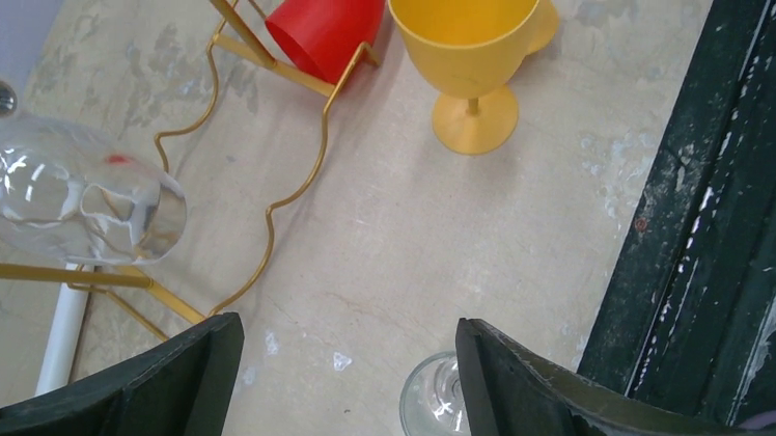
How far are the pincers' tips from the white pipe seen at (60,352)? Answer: I'd put it at 43.8 cm.
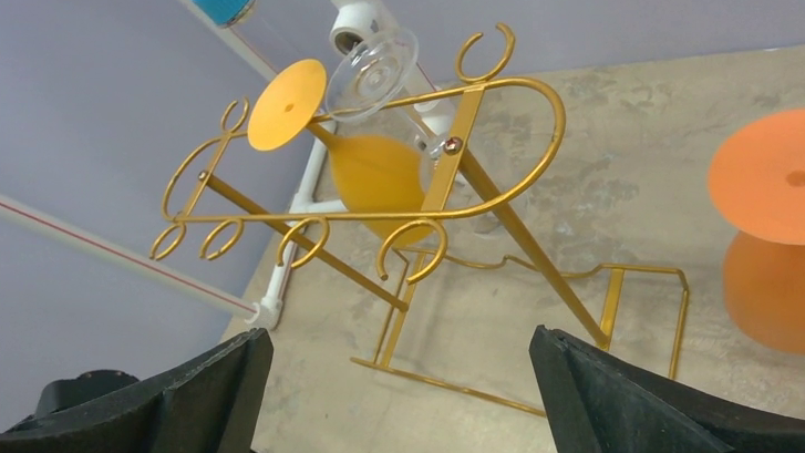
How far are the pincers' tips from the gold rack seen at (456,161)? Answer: I'd put it at 9.9 cm.
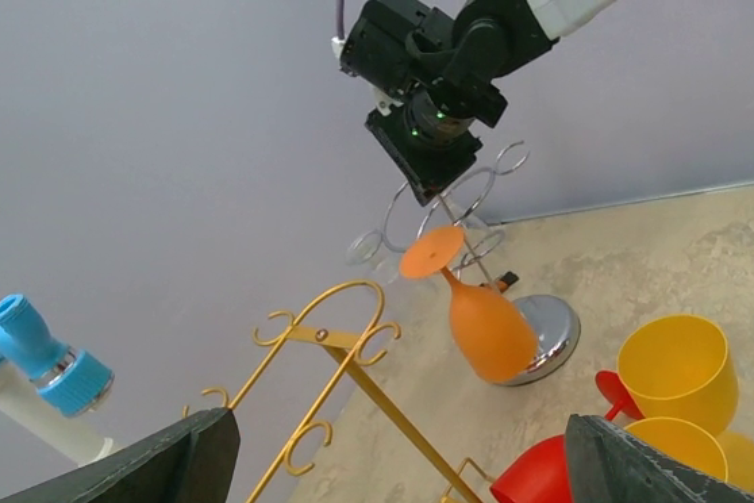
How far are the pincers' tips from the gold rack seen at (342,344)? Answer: I'd put it at 23.8 cm.
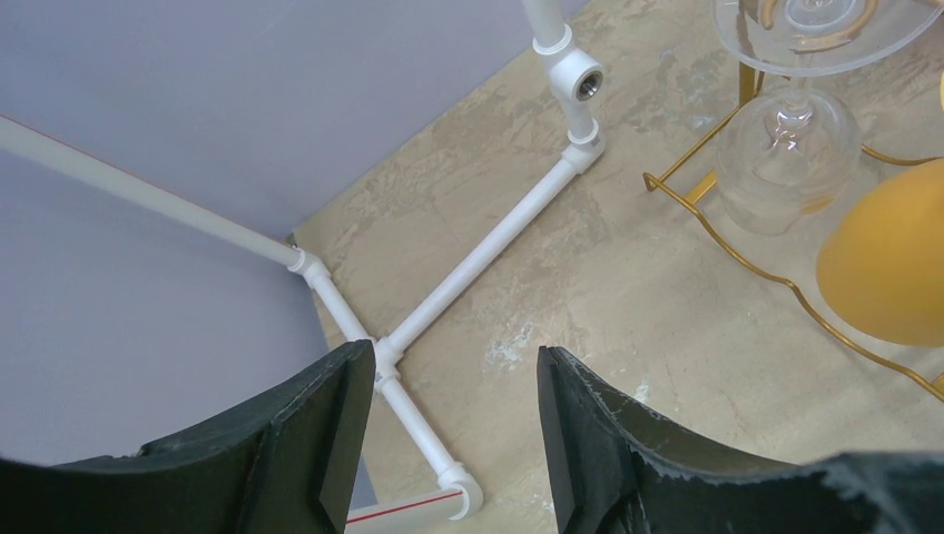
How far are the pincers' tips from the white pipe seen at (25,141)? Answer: I'd put it at 44.0 cm.
